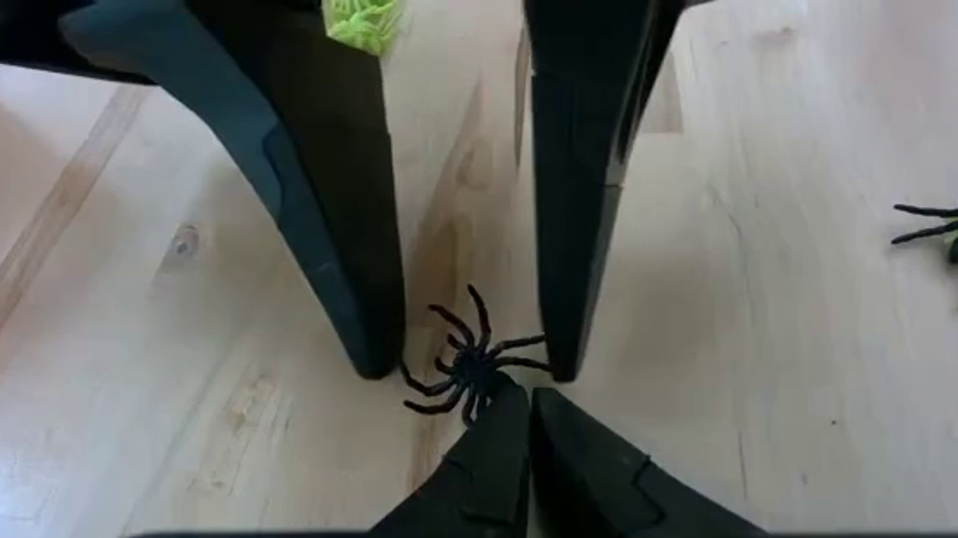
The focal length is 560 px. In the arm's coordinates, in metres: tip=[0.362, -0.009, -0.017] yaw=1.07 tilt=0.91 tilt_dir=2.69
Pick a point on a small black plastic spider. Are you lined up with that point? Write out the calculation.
Small black plastic spider: pixel (472, 372)
Going straight down, the gripper lands at: (532, 415)
Offset right in the image ≈ -0.012 m
Offset up in the image ≈ 0.009 m
Image right, in the arm's axes = (cos(yaw), sin(yaw)) = (cos(1.07), sin(1.07)) = (0.480, 0.877)
Image up, in the arm's axes = (-sin(yaw), cos(yaw)) = (-0.877, 0.480)
Move = offset right × image right + offset up × image up = -0.012 × (0.480, 0.877) + 0.009 × (-0.877, 0.480) = (-0.014, -0.006) m
New position = tip + move = (0.362, -0.009) + (-0.014, -0.006) = (0.348, -0.015) m
Length of the move = √((-0.014)² + (-0.006)²) = 0.015 m
Lined up (within 0.02 m)? 0.015 < 0.02, so yes
